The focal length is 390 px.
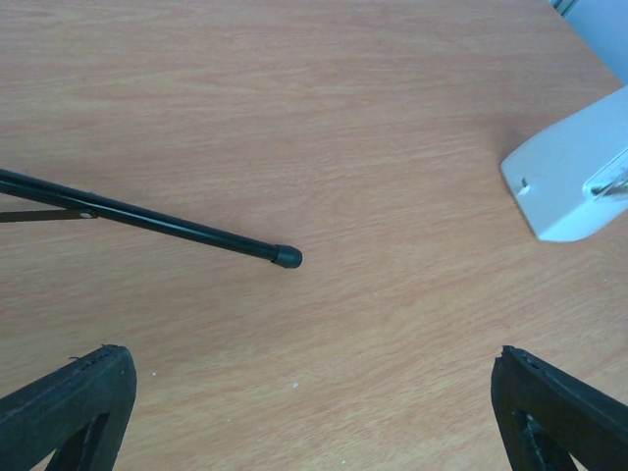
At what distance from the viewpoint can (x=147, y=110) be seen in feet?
1.225

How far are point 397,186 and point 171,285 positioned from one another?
239 mm

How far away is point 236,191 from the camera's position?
35.1 centimetres

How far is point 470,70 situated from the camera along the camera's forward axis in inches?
20.93

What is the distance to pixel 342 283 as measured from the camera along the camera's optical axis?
330mm

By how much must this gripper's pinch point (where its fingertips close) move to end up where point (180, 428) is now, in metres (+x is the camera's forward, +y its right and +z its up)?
(0.157, -0.087, -0.096)

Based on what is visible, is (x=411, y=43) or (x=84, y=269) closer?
(x=84, y=269)

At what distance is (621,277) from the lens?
40.6 centimetres

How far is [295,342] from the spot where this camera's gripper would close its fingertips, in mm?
209

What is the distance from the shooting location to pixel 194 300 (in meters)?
0.295

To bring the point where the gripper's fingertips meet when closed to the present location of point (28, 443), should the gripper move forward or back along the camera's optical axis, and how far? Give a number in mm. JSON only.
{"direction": "back", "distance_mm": 34}

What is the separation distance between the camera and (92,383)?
0.077 metres

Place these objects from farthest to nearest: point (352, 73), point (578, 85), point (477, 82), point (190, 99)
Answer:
point (578, 85) → point (477, 82) → point (352, 73) → point (190, 99)

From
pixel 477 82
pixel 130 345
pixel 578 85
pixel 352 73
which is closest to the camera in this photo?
pixel 130 345

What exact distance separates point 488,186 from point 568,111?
0.233m

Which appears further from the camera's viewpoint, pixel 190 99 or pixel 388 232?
pixel 190 99

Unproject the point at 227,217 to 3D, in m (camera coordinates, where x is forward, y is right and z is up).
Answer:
(0.336, -0.073, 0.013)

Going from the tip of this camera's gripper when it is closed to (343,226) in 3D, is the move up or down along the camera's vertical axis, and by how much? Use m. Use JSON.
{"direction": "up", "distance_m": 0.040}

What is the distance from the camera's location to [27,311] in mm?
266

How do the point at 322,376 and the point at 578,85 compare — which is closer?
the point at 322,376

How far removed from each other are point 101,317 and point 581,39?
2.694ft

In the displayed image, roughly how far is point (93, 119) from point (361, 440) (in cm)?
35.8

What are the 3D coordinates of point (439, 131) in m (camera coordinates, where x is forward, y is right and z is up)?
(0.453, 0.152, 0.119)

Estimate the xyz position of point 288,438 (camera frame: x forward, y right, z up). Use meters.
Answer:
(0.264, -0.015, -0.142)

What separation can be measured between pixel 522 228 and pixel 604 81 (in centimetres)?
38.4

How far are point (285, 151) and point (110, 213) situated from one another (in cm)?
19.1

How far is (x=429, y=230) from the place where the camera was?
0.379m
